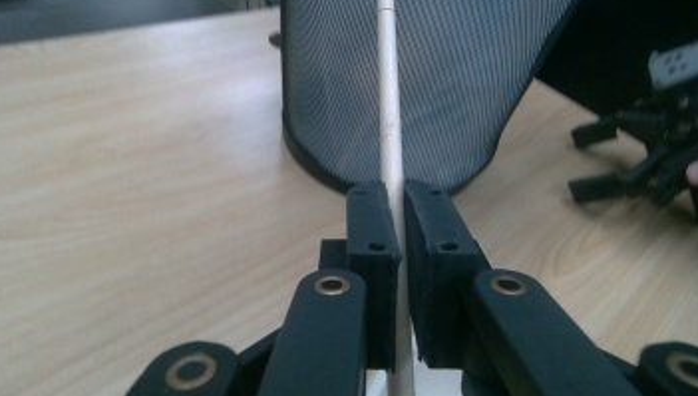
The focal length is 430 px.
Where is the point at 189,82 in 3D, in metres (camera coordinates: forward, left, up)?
(0.414, 0.154, 0.111)

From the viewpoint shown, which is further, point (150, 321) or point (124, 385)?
point (150, 321)

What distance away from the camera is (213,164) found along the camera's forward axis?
1.125 ft

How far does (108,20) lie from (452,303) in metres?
1.902

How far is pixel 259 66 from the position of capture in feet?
1.499

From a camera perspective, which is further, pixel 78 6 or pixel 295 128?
pixel 78 6

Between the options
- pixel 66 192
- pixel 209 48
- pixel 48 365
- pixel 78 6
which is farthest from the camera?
pixel 78 6

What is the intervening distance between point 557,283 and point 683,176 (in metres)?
0.139

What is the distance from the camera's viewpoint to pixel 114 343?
23.4cm

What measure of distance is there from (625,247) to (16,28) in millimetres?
1856

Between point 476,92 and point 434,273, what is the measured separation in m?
0.233

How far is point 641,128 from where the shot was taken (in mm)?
404

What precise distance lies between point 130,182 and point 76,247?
6.3 centimetres

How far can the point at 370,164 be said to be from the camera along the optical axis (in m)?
0.324

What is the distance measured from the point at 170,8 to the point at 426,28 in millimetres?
1826

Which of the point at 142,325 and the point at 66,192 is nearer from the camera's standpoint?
the point at 142,325

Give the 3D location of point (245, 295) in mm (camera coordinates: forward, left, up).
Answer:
(268, 64, -60)

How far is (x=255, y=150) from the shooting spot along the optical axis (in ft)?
1.192

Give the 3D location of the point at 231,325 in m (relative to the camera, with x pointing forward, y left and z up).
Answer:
(0.253, 0.069, -0.075)

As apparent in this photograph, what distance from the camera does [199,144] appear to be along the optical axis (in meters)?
0.356

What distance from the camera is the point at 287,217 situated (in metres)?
0.318

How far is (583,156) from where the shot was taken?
0.453 meters

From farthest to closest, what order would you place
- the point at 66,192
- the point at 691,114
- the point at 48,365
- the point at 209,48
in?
the point at 209,48 > the point at 691,114 > the point at 66,192 > the point at 48,365
